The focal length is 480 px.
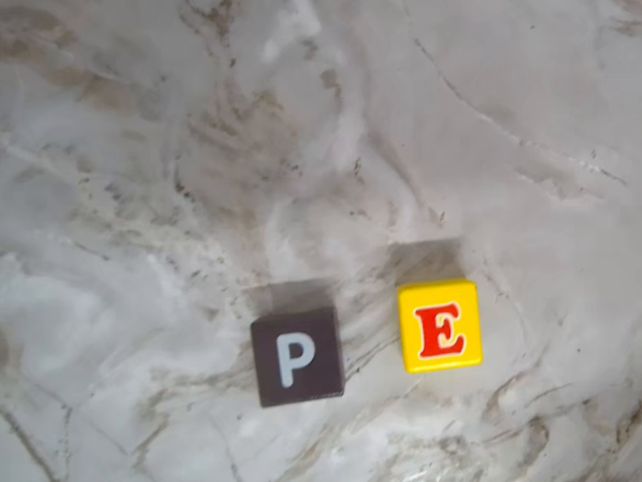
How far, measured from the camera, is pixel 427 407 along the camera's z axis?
188 mm

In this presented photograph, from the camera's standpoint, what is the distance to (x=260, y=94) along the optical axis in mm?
193

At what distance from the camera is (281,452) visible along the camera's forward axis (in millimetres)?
195

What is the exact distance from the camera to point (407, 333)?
16.9 centimetres

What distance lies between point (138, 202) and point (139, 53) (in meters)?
0.05

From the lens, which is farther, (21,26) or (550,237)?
(21,26)

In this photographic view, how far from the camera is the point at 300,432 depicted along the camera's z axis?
194 millimetres

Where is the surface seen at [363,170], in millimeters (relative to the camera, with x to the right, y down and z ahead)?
(18, -25, 189)

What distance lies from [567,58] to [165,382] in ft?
0.64

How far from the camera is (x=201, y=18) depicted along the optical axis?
195mm

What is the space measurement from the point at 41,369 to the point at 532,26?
0.730 feet

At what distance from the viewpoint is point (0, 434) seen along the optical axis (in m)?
0.21

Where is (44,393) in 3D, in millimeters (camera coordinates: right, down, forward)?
(-98, 53, 204)

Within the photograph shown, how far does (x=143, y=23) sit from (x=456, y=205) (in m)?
0.13

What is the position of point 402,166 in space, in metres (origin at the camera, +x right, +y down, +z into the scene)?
(0.033, -0.027, 0.188)

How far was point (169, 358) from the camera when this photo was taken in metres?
0.20

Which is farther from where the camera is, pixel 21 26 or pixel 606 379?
pixel 21 26

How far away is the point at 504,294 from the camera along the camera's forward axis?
184mm

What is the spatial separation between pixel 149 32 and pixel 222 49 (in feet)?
0.09

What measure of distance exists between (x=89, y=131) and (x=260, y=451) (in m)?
0.13
